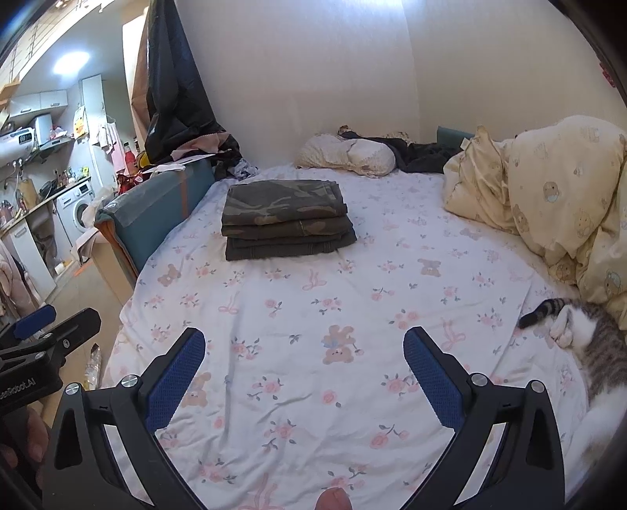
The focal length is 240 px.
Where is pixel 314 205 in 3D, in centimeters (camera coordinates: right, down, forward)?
(2.1, -12.5, 52.0)

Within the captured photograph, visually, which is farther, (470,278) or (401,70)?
(401,70)

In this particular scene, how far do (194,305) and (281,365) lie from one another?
0.766 ft

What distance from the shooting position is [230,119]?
4.293ft

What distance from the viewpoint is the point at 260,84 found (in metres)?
1.21

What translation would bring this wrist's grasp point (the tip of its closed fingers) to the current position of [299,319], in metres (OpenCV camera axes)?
(-0.012, 0.059, 0.269)

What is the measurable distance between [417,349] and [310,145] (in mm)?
1415

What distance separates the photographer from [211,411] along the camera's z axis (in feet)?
0.85

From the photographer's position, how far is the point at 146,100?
0.78m

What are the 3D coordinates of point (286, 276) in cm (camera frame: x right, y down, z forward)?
(-4.0, 2.9, 50.0)

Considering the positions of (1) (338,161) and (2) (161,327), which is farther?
(1) (338,161)

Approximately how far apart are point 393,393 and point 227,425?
215 millimetres

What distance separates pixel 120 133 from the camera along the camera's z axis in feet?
6.71

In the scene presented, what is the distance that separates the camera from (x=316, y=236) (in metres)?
0.53

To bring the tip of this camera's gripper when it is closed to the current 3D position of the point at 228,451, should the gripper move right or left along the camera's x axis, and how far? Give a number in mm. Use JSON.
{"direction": "left", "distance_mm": 92}

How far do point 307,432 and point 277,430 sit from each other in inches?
1.46

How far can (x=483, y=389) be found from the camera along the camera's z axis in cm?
5.5

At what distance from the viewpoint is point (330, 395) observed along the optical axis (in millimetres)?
277

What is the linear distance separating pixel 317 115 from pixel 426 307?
1.44 metres

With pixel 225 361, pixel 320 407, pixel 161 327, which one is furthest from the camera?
pixel 161 327

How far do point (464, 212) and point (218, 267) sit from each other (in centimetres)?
69.5

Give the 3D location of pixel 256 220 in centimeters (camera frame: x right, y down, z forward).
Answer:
(-10.6, -9.0, 51.0)

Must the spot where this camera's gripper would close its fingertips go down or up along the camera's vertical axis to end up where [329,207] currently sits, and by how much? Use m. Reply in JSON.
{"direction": "up", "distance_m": 0.156}

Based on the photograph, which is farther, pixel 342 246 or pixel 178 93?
pixel 178 93

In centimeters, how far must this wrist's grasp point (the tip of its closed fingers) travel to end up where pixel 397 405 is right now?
21.4

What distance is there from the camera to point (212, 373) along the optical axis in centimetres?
31.3

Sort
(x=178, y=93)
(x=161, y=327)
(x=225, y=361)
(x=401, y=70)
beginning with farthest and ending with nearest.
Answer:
1. (x=401, y=70)
2. (x=178, y=93)
3. (x=161, y=327)
4. (x=225, y=361)
